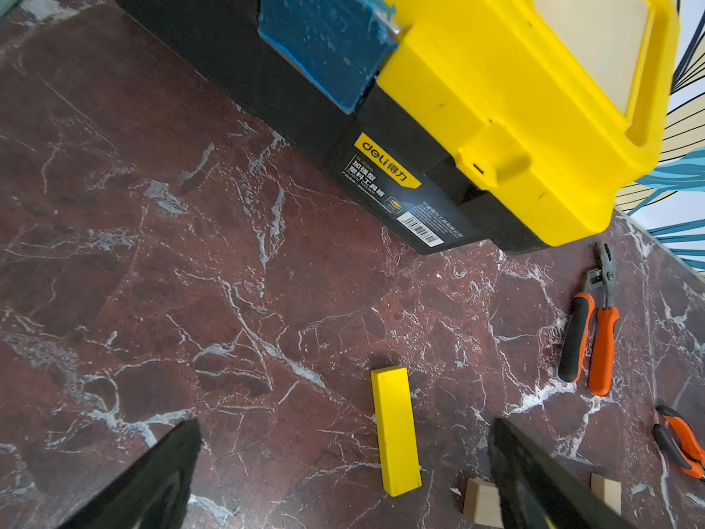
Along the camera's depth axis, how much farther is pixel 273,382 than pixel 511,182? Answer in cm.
My estimate is 7.1 cm.
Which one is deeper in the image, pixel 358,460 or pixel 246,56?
My answer is pixel 358,460.
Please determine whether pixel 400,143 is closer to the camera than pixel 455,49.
No
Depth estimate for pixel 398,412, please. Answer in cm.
It's about 25.2 cm away.
